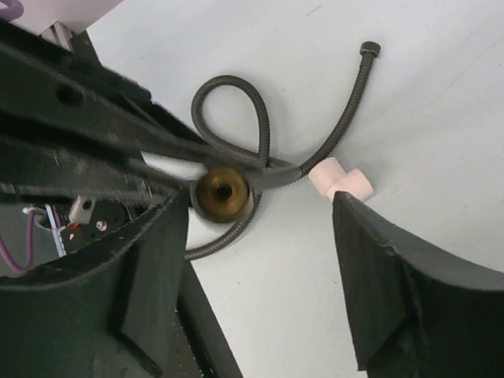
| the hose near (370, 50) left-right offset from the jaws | 132 millimeters to the right |
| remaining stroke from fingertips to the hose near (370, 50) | 316 millimeters |
